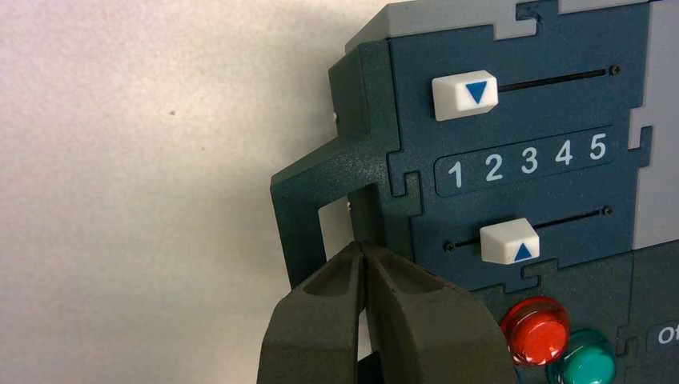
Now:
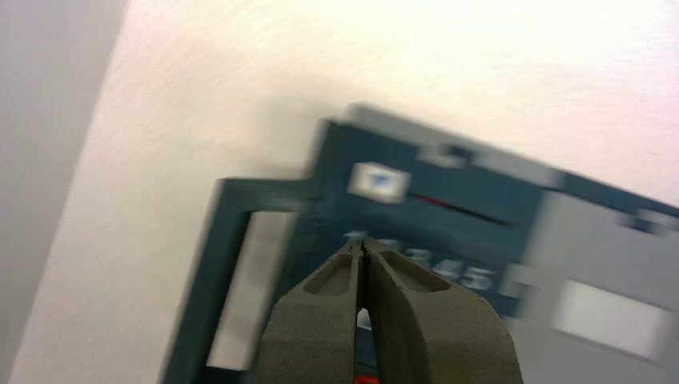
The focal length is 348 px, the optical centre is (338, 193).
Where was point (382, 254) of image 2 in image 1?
on the gripper
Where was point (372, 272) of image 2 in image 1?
on the gripper
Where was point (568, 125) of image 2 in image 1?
out of view
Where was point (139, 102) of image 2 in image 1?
out of view
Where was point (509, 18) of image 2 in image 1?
out of view
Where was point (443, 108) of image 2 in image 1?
out of view
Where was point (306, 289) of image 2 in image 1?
on the gripper
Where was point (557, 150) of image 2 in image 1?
out of view
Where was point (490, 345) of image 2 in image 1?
on the gripper
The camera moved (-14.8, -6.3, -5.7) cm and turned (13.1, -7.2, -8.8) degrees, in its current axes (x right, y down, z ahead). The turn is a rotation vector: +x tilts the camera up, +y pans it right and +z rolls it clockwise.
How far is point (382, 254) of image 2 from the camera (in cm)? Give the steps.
In image 1: it moves with the camera, so can't triangulate
Depth ≈ 11.8 cm
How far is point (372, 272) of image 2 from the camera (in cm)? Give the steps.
In image 1: it moves with the camera, so can't triangulate
Depth ≈ 11.7 cm
